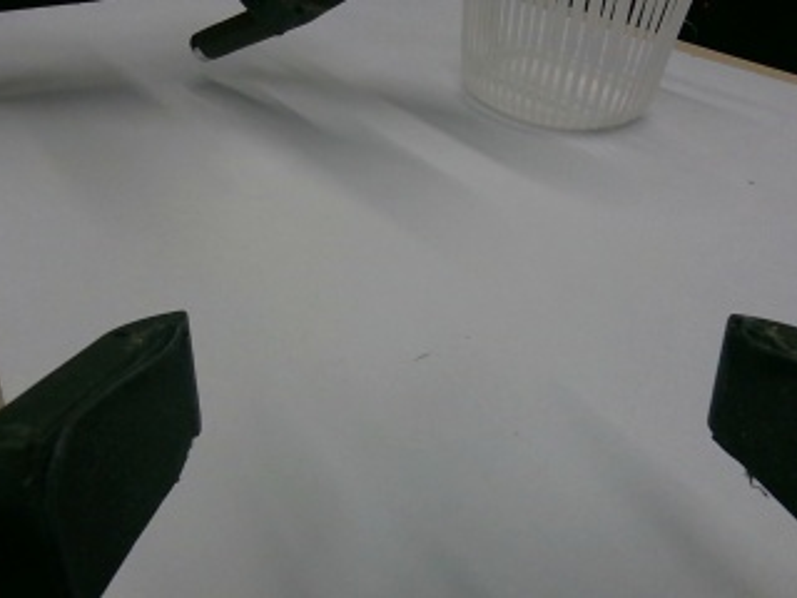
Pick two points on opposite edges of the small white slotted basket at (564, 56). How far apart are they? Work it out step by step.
Actual size ≈ 11.7 cm
Edges: (464, 64), (663, 64)
Apparent size = 663 - 464 = 199 px
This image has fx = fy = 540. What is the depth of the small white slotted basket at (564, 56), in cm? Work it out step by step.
Depth = focal length * actual size / apparent size = 540 * 11.7 / 199 = 31.7 cm
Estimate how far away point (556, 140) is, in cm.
31.8
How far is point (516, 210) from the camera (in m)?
0.26
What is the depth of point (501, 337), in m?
0.20
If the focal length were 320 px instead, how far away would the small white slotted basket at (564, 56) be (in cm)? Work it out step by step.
Depth = focal length * actual size / apparent size = 320 * 11.7 / 199 = 18.8 cm
